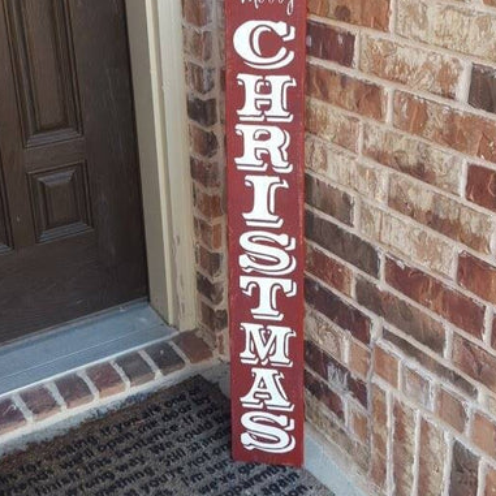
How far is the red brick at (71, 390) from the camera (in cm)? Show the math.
Edges: (66, 375), (80, 404)
Actual size: about 8.9 cm
Apparent size = sqrt((80 - 66)^2 + (404 - 375)^2) = 32 px
Focal length: about 870 px
Distance from the camera = focal length * actual size / apparent size = 870 * 8.9 / 32 = 242.0 cm
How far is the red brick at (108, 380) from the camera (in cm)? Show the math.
Edges: (96, 364), (114, 394)
Actual size: about 9.7 cm
Apparent size = sqrt((114 - 96)^2 + (394 - 364)^2) = 35 px
Distance from the camera = focal length * actual size / apparent size = 870 * 9.7 / 35 = 241.1 cm
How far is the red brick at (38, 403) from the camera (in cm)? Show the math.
Edges: (31, 387), (48, 415)
Actual size: about 8.6 cm
Apparent size = sqrt((48 - 31)^2 + (415 - 387)^2) = 33 px
Distance from the camera = focal length * actual size / apparent size = 870 * 8.6 / 33 = 226.7 cm
